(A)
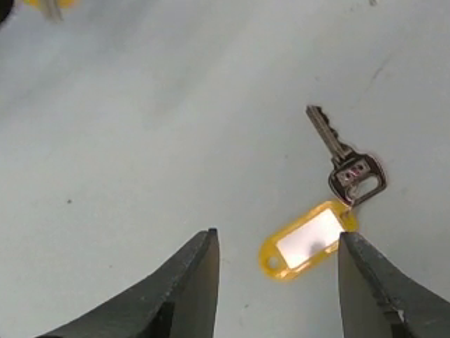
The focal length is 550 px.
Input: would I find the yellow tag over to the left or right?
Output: right
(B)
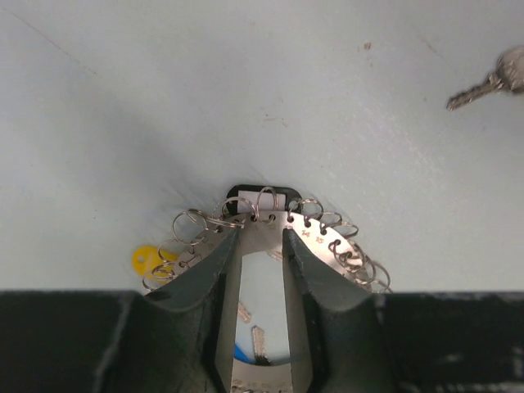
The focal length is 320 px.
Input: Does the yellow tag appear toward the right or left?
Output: left
